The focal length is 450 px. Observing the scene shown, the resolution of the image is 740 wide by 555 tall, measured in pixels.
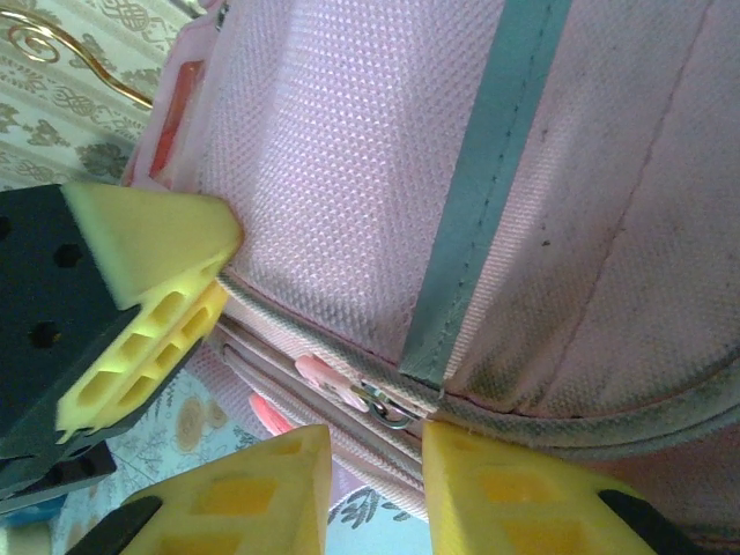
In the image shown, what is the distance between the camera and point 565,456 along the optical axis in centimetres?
8.0

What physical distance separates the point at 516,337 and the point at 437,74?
5.4 cm

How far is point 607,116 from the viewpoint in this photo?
0.259ft

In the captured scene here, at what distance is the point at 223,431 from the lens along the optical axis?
0.968 feet

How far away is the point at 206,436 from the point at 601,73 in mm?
312

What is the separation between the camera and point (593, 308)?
8.2cm

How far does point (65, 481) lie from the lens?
0.12m

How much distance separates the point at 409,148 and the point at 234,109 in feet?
0.19

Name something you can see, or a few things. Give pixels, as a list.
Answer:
- metal zip ring (387,405)

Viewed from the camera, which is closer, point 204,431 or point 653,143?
point 653,143

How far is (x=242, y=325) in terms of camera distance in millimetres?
132

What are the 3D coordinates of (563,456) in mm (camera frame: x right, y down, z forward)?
(34, 32, 80)

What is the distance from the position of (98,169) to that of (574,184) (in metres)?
0.69

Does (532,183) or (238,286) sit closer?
(532,183)

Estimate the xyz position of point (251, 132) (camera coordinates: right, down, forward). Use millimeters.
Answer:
(-32, -38, 118)

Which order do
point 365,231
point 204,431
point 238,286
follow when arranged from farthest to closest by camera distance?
1. point 204,431
2. point 238,286
3. point 365,231

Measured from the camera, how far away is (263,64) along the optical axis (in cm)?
11.7

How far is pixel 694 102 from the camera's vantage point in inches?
2.88
